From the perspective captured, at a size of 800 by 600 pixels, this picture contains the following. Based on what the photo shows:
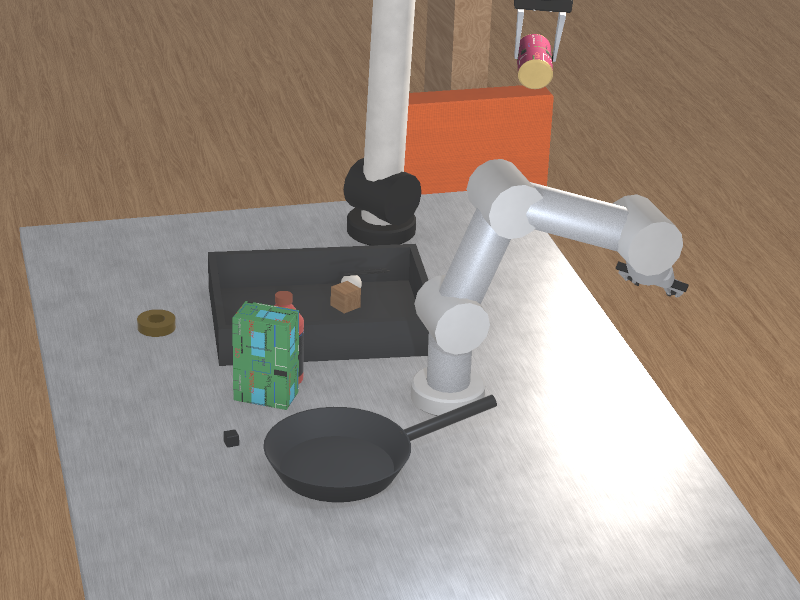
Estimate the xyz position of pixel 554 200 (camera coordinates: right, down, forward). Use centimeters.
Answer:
(25.3, -16.3, 310.1)

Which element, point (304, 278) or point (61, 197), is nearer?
point (304, 278)

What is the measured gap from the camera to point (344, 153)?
6309 millimetres

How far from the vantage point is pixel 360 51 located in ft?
23.417

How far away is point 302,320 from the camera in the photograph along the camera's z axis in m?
3.283

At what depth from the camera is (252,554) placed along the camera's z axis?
2.880m

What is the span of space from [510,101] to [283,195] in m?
0.824

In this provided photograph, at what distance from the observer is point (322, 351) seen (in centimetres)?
338.8

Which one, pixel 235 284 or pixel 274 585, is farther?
pixel 235 284

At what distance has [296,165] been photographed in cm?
621.2

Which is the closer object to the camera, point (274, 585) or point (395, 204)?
point (274, 585)

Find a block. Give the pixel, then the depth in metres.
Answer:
(231,438), 3.131 metres

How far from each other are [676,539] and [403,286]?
911mm

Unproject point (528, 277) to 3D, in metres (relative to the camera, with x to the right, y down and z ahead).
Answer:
(0.251, -0.044, 3.707)

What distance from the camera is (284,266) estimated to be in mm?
3619

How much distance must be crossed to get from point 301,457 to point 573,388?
20.91 inches

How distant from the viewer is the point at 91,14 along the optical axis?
24.259 feet

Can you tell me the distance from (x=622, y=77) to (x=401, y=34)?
11.396ft
